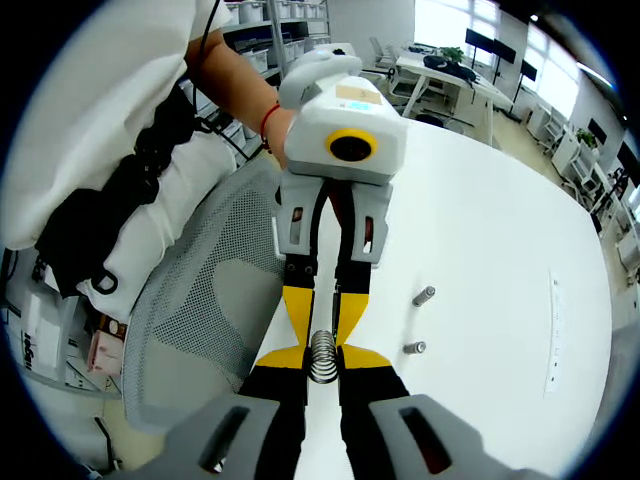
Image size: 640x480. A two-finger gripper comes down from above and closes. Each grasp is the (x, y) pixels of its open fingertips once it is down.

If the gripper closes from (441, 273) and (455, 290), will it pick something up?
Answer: No

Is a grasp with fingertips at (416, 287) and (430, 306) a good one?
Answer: Yes

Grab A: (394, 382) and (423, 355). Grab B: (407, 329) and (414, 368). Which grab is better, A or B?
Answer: B

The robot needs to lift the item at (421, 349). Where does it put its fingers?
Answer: [[412, 336], [415, 360]]

